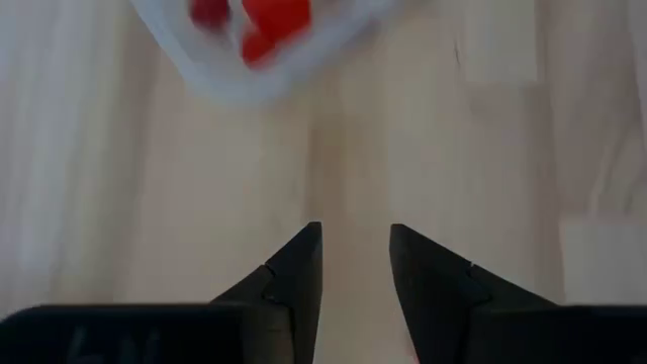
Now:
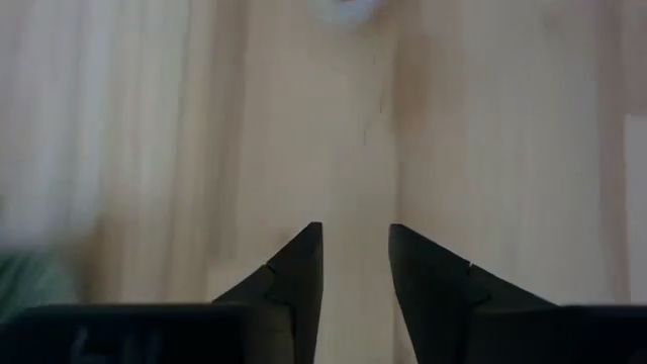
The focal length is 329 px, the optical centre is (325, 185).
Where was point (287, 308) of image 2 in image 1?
on the gripper
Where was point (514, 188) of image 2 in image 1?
hidden
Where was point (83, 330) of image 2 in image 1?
on the gripper
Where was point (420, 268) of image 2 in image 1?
on the gripper
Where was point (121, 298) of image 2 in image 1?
out of view
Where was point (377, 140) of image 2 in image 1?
[288, 233]
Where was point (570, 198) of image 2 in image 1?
hidden
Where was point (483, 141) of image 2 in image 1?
hidden
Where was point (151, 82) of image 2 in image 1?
[43, 156]
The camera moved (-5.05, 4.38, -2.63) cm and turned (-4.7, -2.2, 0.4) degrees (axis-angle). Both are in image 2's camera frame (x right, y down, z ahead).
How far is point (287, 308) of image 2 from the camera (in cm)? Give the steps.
In image 1: it moves with the camera, so can't triangulate
Depth ≈ 5.9 cm
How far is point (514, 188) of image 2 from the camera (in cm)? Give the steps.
In image 1: hidden, so can't triangulate
Depth ≈ 21.0 cm
